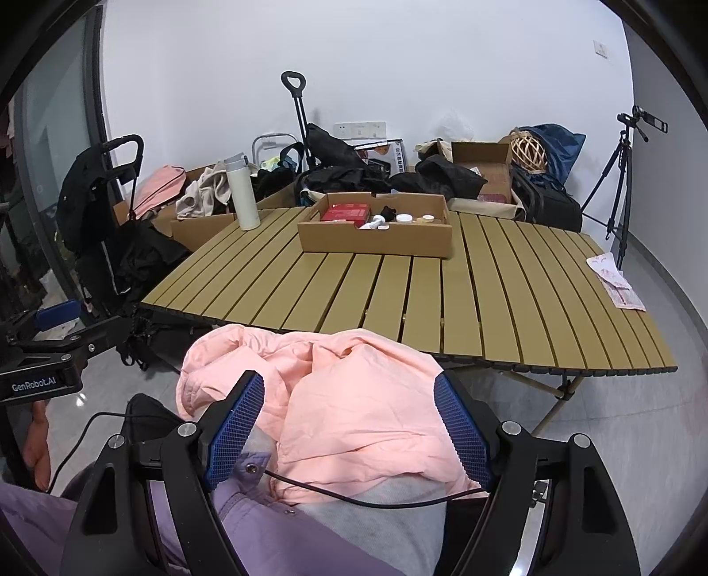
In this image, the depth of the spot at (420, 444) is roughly 219 millimetres.
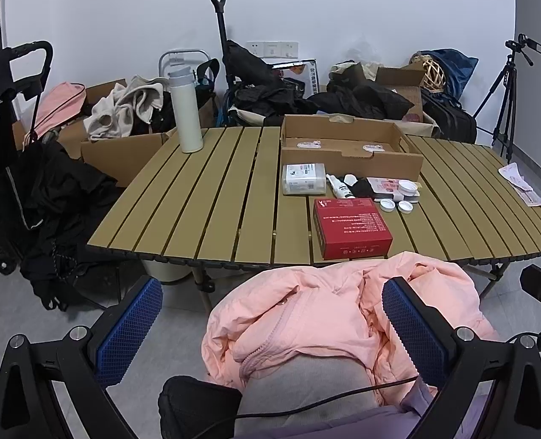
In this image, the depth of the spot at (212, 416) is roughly 209 millimetres.
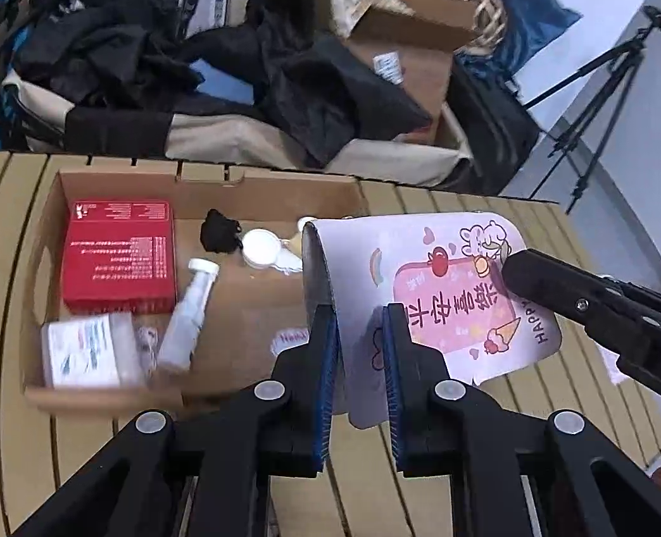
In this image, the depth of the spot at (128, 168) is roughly 321 millimetres.
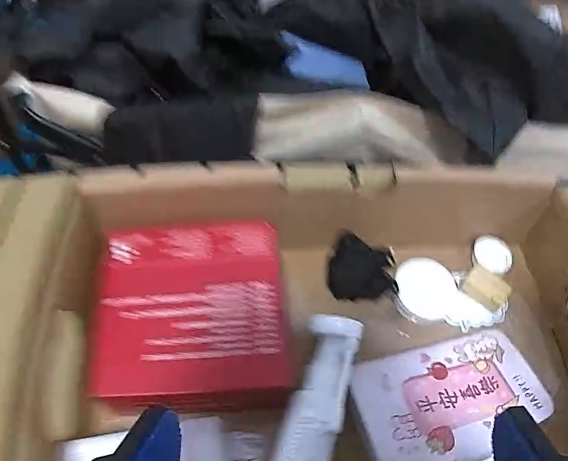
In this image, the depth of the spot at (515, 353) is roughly 240 millimetres.
